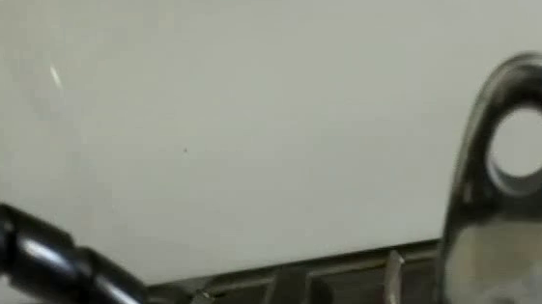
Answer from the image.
The 3D distance between the point at 460,50 and the point at 356,97 comes to 4.5 cm.
The 3D distance between the point at 109,97 and the point at 221,127 comes to 5.0 cm.
The 3D distance between the point at 405,158 and the point at 57,172 comes to 16.1 cm.
Relative to the camera, the point at 109,97 sits at a depth of 31.8 cm.
For the point at 405,158 versus the point at 57,172, the deeper object is the point at 57,172.
Of the point at 221,127 and the point at 460,50, nearest the camera position is the point at 460,50.
In this image, the depth of the point at 356,97 is roughly 28.6 cm.
The estimated depth of the point at 185,73 from the camera is 30.3 cm.
